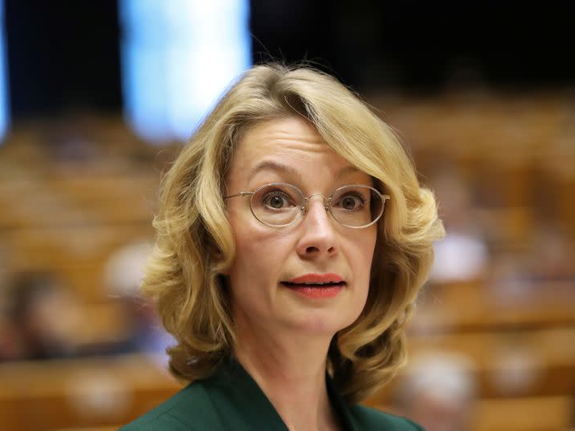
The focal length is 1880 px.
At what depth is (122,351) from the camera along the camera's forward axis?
239 inches

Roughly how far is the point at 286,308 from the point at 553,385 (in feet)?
13.5

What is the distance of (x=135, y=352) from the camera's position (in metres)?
6.06

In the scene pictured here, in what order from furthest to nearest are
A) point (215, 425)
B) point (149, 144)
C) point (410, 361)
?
1. point (149, 144)
2. point (410, 361)
3. point (215, 425)

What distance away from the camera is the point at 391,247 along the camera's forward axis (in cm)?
228

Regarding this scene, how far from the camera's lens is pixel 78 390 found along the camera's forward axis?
538 cm

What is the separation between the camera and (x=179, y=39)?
56.0 ft

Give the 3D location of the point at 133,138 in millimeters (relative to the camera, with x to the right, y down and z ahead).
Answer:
(-1206, -603, 14732)

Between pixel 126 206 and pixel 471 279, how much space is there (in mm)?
3504

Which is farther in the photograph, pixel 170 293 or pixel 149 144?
pixel 149 144

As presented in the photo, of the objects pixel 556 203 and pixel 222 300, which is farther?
pixel 556 203

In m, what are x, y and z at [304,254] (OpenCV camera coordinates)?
(0.02, 0.04, 2.02)

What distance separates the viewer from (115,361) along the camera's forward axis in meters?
5.81

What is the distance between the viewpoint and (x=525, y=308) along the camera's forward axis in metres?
6.98

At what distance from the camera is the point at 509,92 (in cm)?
1682

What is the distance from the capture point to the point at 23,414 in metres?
5.30

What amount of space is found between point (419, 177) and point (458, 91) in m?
13.9

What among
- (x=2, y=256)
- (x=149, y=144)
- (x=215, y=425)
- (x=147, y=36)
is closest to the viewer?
(x=215, y=425)

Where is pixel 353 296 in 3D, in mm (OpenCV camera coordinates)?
(73, 90, 2090)

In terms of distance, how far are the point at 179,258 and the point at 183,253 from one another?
0.09 ft

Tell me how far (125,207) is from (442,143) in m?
2.41

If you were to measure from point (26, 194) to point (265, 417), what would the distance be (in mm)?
9108

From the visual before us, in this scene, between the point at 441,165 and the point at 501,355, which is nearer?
the point at 501,355
